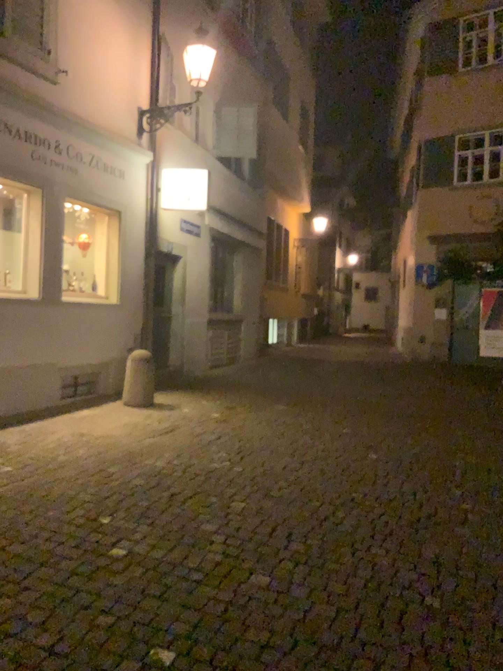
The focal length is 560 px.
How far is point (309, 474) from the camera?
15.5ft

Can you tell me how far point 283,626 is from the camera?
2.57 meters

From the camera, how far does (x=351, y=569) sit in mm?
3137

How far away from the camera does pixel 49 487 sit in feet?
13.1

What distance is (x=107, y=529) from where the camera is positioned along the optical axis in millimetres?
3414

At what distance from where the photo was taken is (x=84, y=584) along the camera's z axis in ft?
9.19

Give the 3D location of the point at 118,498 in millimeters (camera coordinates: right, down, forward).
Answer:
(-918, 1176, 3900)

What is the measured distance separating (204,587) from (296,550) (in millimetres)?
685

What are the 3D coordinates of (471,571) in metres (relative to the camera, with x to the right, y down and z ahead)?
(1.28, 1.41, 3.27)

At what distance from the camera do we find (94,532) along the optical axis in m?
3.37

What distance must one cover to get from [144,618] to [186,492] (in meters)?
1.55

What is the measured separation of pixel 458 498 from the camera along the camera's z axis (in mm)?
4406

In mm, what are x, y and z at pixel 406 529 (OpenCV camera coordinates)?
(1032, 1335, 3736)

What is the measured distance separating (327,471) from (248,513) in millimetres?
1204

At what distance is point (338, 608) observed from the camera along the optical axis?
2748 millimetres
